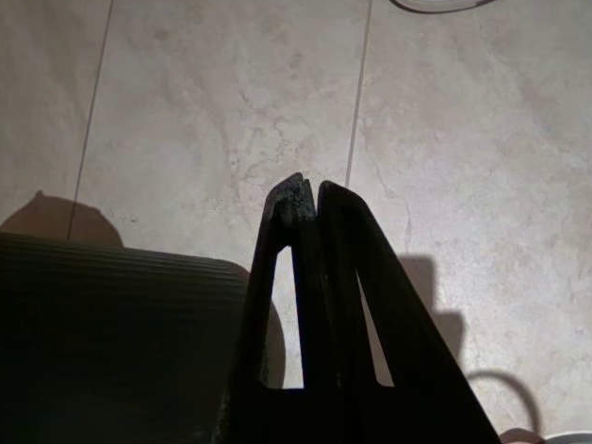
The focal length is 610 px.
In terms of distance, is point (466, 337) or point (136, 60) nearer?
point (466, 337)

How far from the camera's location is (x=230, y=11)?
2.198 ft

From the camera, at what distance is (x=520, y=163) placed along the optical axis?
1.959 ft

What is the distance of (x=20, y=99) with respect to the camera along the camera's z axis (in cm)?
71.3

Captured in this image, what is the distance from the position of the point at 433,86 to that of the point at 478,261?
0.596 feet

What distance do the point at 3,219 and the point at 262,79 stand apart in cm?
34.8

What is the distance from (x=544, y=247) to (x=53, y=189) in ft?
1.744

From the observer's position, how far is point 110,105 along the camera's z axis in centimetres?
68.7

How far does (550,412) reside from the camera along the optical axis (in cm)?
56.8

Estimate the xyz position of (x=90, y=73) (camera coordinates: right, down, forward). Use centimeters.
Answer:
(-24.1, -17.4, 69.7)

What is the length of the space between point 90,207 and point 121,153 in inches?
2.81

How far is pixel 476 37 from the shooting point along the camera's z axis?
24.28 inches

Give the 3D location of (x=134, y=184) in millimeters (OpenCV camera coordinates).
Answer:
(-181, -42, 671)

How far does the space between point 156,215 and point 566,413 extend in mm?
453

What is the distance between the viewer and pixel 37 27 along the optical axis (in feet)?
2.358

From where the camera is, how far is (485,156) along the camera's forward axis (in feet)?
1.981

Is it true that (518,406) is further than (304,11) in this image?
No

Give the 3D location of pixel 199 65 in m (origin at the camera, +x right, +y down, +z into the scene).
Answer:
(-0.108, -0.174, 0.670)

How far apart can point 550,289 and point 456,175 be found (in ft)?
0.458

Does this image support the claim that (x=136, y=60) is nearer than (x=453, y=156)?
No

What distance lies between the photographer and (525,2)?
24.07 inches
